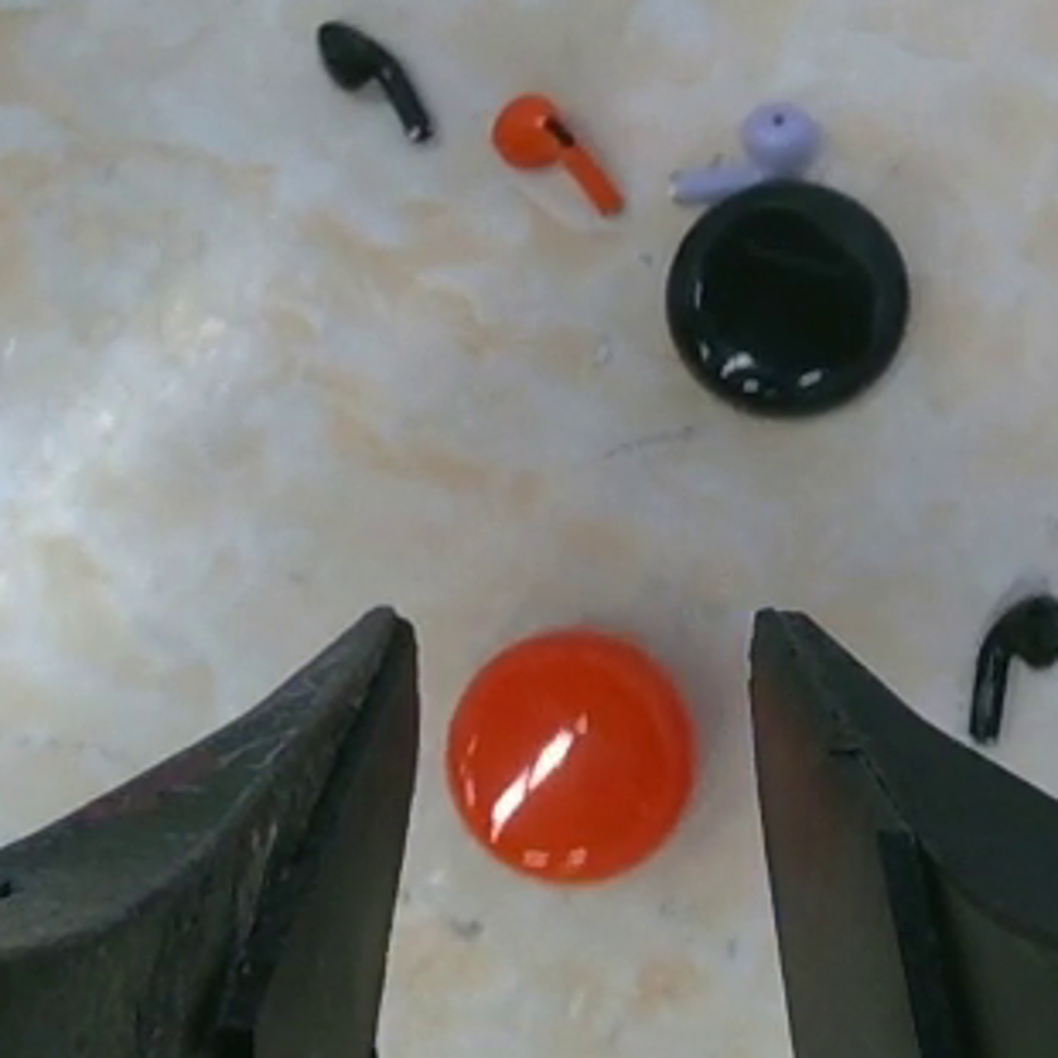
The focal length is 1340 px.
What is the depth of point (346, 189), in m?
0.297
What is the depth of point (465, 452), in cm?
28.6
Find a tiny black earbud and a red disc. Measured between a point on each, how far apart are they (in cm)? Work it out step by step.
Tiny black earbud: pixel (356, 63), depth ≈ 29.2 cm
Red disc: pixel (568, 755), depth ≈ 25.5 cm
Difference in the image plane ≈ 15.1 cm
Depth difference = 29.2 − 25.5 = 3.7 cm
Straight-line distance = √(difference in the image plane² + depth difference²) = √(15.1² + 3.7²) = 15.5 cm
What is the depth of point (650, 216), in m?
0.290
